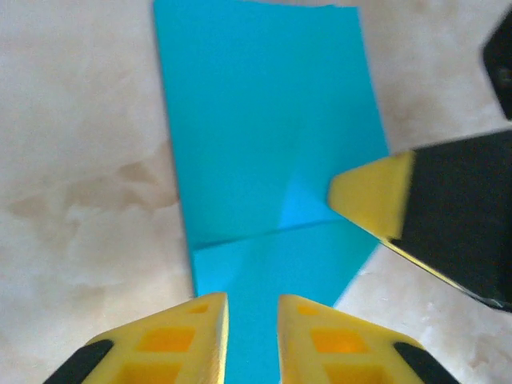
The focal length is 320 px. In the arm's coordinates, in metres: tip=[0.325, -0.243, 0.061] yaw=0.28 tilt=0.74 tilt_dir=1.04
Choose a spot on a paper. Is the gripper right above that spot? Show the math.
Paper: at (264, 120)
Going straight down, the gripper lands at: (192, 278)
Offset right in the image ≈ 0.032 m
Offset up in the image ≈ 0.071 m
Image right, in the arm's axes = (cos(yaw), sin(yaw)) = (cos(0.28), sin(0.28)) = (0.961, 0.276)
Image up, in the arm's axes = (-sin(yaw), cos(yaw)) = (-0.276, 0.961)
Move = offset right * image right + offset up * image up = 0.032 * (0.961, 0.276) + 0.071 * (-0.276, 0.961) = (0.011, 0.077) m
Goal = tip + move = (0.325, -0.243) + (0.011, 0.077) = (0.336, -0.166) m
Distance to move = sqrt(0.011^2 + 0.077^2) = 0.078 m
Lined up (within 0.02 m)? 0.078 >= 0.02, so no
